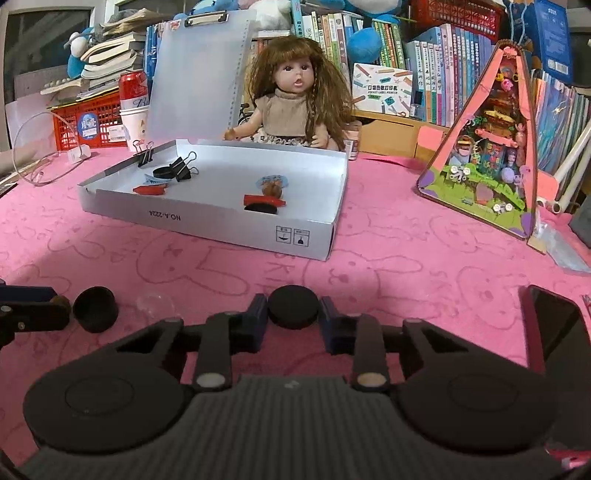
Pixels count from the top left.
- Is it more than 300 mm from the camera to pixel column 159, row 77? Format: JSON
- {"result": true}
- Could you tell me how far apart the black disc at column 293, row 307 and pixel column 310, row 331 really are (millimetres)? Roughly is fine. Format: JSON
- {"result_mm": 18}
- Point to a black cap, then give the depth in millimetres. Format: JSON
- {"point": [95, 308], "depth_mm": 145}
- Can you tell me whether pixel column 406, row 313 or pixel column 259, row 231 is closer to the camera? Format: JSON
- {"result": "pixel column 406, row 313"}
